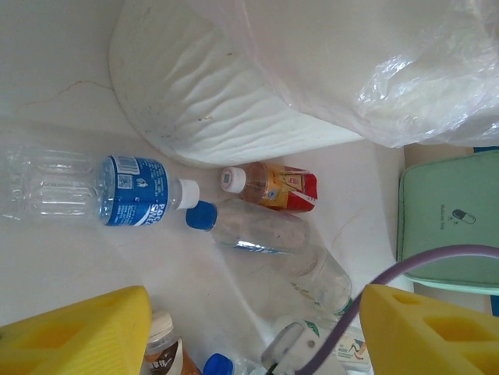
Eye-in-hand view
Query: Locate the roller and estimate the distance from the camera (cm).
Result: no roller visible
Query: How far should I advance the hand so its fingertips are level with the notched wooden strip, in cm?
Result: not found
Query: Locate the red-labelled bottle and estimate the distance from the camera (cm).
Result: (274, 183), 36.8cm
